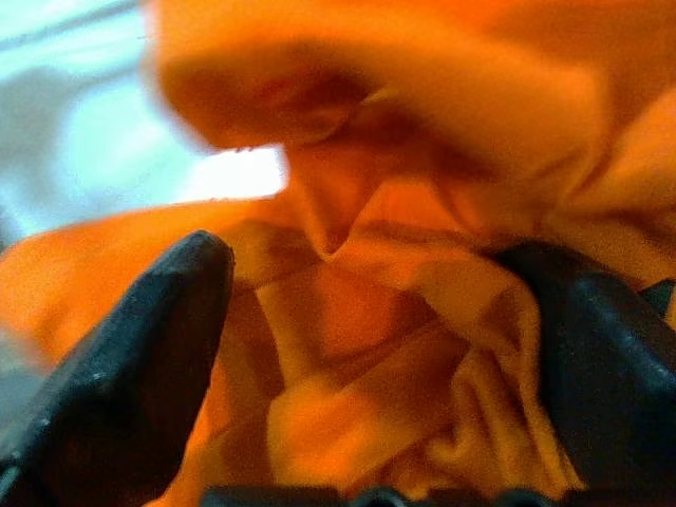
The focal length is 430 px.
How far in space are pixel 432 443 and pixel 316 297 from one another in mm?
41

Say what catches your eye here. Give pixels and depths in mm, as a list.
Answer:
- orange shirt (349,318): 101 mm

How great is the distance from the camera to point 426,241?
92 millimetres

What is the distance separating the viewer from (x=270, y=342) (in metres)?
0.103

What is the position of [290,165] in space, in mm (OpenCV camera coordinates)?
(-10, -18, 96)

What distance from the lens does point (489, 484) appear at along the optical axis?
8.3 cm

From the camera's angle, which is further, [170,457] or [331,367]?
[331,367]

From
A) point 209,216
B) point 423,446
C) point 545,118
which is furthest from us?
point 209,216

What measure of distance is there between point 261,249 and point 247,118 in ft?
0.115

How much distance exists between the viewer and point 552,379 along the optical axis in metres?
0.079

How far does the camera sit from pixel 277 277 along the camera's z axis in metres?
0.108

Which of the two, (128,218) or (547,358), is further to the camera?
(128,218)

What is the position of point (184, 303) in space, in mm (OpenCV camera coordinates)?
(-25, 9, 72)

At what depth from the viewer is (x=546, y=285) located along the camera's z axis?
0.079 meters

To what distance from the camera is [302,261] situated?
0.107 meters

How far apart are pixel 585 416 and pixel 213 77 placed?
82mm

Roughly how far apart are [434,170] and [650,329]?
47 millimetres

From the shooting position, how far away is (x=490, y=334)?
84 mm
